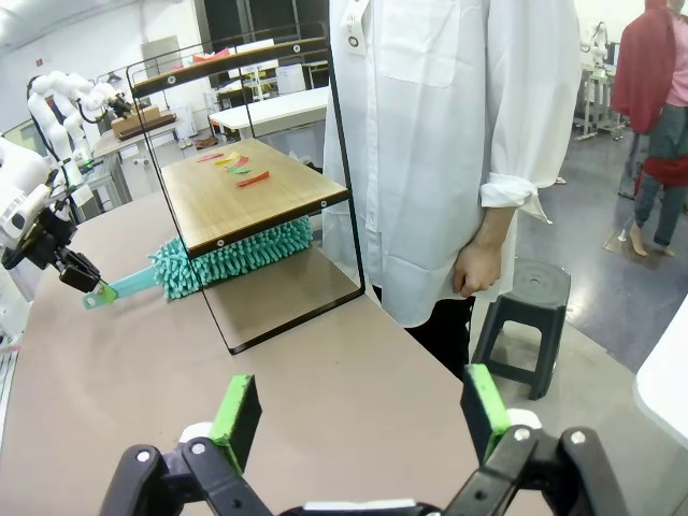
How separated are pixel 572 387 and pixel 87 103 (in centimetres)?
284.7

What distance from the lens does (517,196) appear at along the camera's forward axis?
1.776 ft

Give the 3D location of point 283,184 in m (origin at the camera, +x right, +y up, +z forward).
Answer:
(-0.082, 0.111, 0.504)

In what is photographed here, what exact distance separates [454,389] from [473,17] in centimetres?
47.5

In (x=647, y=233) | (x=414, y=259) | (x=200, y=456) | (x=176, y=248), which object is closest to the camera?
(x=200, y=456)

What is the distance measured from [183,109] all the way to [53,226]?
195.20 inches

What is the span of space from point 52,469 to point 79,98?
7.885 feet

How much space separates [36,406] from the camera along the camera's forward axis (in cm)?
41.7

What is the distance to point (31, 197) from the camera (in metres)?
0.43

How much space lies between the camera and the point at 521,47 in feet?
1.39

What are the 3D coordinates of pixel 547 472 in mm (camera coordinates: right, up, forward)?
(55, -56, 85)

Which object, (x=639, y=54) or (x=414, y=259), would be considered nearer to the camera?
(x=414, y=259)

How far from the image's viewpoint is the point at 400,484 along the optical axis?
1.029 feet

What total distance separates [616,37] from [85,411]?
202.47 inches

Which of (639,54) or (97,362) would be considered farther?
(639,54)

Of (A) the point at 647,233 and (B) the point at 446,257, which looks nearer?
(B) the point at 446,257

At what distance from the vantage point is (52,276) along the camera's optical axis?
74.1cm

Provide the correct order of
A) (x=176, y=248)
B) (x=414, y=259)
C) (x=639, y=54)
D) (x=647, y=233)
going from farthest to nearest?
(x=647, y=233) → (x=639, y=54) → (x=414, y=259) → (x=176, y=248)

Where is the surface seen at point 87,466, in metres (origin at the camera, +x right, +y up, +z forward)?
(-0.304, -0.234, 0.342)

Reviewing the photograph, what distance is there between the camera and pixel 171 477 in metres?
0.09

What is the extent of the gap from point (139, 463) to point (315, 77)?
6.42 m

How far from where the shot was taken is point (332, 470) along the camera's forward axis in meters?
0.34

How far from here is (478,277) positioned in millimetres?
644
